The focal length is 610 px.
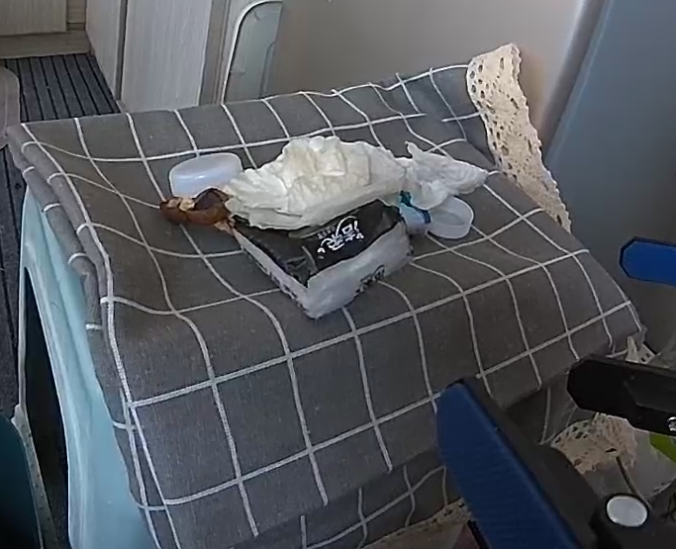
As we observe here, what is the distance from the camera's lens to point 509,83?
0.391 metres

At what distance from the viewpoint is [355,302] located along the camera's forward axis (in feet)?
0.869

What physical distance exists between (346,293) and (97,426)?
12.0cm

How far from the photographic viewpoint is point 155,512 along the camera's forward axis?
0.710 feet

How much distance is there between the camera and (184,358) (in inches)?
8.58

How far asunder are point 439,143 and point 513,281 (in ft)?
0.455

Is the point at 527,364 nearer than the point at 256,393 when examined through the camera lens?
No

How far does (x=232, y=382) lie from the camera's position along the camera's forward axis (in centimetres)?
22.6

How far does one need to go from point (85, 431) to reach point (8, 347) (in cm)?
56.1

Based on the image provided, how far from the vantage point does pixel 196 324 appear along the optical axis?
0.749ft

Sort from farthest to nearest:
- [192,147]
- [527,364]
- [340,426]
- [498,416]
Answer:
[192,147]
[527,364]
[340,426]
[498,416]

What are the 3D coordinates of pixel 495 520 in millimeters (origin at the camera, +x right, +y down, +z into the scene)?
(29, 42, 97)

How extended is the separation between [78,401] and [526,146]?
0.324 meters

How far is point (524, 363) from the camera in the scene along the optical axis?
30.1cm

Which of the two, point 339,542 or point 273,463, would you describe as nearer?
point 273,463

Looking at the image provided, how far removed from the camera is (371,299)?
0.885 feet

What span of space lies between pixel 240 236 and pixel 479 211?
164 millimetres

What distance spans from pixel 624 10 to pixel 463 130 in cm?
15.6

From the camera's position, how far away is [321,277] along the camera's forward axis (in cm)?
23.8

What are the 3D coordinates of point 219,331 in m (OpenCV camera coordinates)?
(-0.045, 0.022, 0.230)

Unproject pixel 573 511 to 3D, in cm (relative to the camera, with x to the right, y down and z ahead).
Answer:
(3.8, 3.6, 8.3)

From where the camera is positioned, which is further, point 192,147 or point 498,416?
point 192,147

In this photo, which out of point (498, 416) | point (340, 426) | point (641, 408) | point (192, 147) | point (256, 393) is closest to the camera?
point (498, 416)
